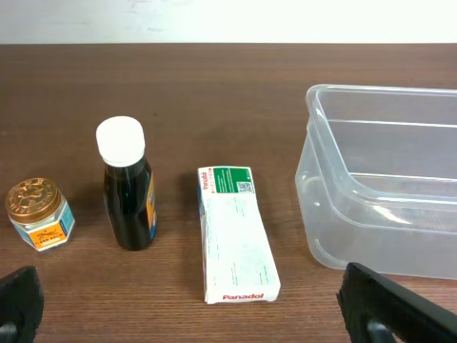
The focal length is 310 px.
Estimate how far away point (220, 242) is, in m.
0.236
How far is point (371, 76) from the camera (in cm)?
49.3
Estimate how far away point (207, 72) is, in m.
0.495
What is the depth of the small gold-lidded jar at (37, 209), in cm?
25.0
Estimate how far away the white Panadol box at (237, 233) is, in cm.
24.1
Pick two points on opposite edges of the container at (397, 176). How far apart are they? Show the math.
True size ≈ 15.7 cm
Opposite edges: (394, 273), (402, 88)
Size in pixels = √((402 - 394)² + (273 - 88)²) = 185 px
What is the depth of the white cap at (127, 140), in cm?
19.5
